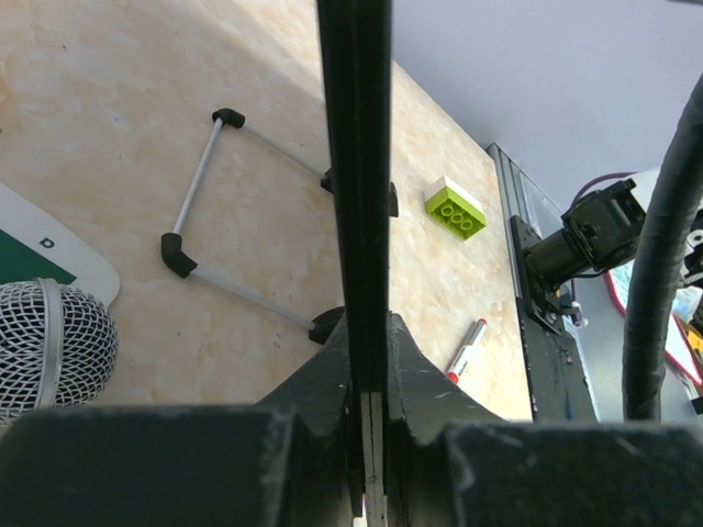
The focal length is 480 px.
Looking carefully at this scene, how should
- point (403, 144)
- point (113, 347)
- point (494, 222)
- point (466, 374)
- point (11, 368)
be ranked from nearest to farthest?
1. point (11, 368)
2. point (113, 347)
3. point (466, 374)
4. point (403, 144)
5. point (494, 222)

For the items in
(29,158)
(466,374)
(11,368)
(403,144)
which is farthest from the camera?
(403,144)

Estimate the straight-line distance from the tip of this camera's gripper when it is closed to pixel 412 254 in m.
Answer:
0.299

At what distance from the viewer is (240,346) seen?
26.1 centimetres

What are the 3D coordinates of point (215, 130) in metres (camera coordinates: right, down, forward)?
(-0.096, -0.095, 0.340)

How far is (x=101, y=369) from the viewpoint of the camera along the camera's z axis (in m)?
0.167

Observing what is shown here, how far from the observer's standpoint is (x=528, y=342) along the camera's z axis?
50.2cm

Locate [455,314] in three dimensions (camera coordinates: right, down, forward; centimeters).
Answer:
(9.7, 4.7, 43.7)

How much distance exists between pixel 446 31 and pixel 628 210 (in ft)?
1.316

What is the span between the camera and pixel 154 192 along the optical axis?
277mm

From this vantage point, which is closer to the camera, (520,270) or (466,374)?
(466,374)

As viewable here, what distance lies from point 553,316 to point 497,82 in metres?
0.415

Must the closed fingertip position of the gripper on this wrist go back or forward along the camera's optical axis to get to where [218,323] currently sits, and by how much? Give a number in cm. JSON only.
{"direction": "forward", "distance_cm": 11.0}

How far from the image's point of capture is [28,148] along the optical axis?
23.9cm

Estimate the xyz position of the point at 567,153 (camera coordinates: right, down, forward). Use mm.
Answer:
(390, -199, 835)

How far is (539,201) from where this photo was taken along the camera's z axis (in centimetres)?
84.8

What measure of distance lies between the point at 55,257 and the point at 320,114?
0.990ft

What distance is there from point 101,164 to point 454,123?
60.0cm

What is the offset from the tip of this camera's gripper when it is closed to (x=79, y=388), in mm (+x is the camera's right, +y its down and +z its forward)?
(-97, 22, 12)

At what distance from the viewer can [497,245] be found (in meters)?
0.597

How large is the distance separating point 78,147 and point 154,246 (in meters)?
0.067

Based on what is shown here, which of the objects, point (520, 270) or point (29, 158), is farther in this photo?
point (520, 270)

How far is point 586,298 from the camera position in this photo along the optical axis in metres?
0.723

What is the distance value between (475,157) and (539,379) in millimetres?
388

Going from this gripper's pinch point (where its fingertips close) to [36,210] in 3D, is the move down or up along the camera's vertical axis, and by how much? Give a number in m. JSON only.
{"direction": "up", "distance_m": 0.044}

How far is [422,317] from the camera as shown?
1.304ft

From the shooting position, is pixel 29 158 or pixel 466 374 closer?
pixel 29 158
